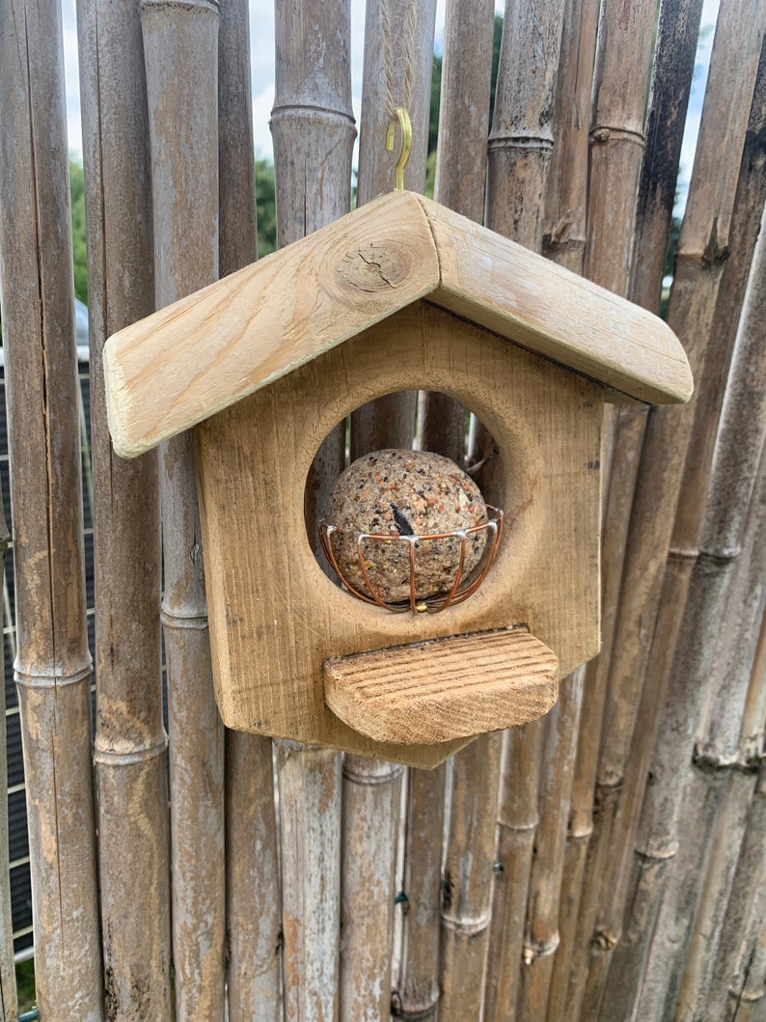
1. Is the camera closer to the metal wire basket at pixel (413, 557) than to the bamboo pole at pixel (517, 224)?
yes
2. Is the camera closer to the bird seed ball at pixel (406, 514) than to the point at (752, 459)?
yes
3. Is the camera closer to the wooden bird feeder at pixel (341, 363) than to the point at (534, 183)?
yes
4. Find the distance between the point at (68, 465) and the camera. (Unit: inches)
17.7 inches
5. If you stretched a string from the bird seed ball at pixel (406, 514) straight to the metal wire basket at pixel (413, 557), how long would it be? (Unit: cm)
1.7 centimeters
